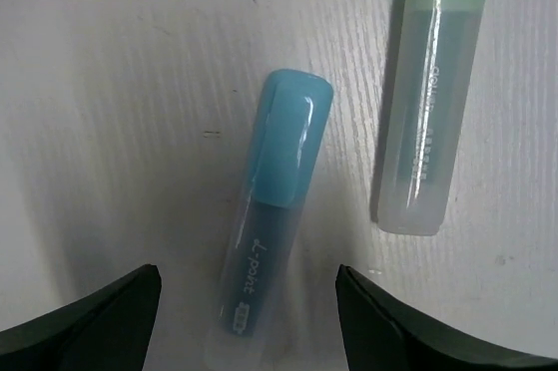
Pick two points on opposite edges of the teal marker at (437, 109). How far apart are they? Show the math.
Physical span ~ 2.5 cm
Endpoints: (392, 102), (462, 113)
Span in pixels = sqrt((462 - 392)**2 + (113 - 102)**2) = 71 px
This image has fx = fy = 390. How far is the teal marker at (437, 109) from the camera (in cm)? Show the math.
Depth = focal length * physical span / span in pixels = 390 * 2.5 / 71 = 13.7 cm
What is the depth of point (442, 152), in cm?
13.3
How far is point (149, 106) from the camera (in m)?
0.145
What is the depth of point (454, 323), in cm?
15.8
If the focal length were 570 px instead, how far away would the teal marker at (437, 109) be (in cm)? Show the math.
Depth = focal length * physical span / span in pixels = 570 * 2.5 / 71 = 20.1 cm
